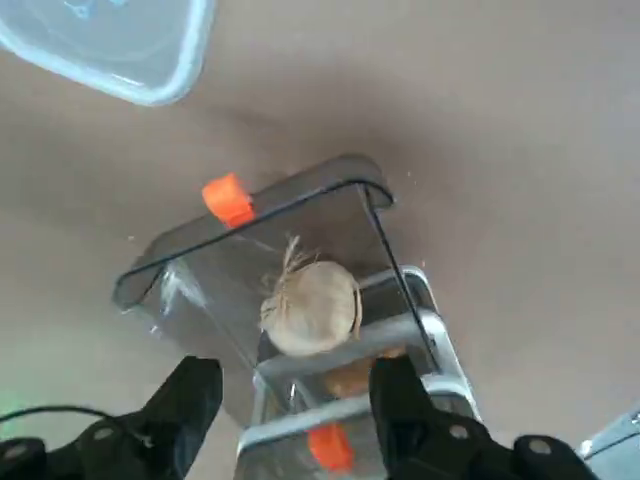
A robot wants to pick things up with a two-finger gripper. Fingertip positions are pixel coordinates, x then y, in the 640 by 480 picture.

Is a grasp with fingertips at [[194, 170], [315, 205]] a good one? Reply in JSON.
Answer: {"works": true}

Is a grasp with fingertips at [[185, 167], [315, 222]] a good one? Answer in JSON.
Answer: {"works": true}

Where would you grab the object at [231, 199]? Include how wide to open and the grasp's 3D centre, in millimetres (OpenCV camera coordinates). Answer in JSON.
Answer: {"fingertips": [[262, 230], [290, 177]], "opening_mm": 33, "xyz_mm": [-23, -20, 193]}

